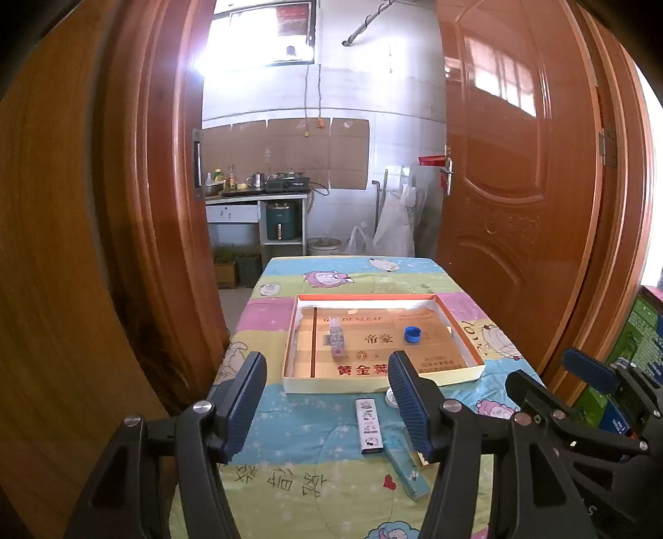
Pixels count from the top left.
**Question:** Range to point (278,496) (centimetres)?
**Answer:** 19.3 centimetres.

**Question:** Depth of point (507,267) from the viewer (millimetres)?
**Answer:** 708 millimetres.

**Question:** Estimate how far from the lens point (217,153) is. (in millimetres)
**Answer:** 1935 millimetres.

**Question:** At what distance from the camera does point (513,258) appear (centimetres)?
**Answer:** 67.6 centimetres.

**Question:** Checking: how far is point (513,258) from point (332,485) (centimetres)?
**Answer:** 82.2 centimetres.

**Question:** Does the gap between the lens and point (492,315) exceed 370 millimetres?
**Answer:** Yep.

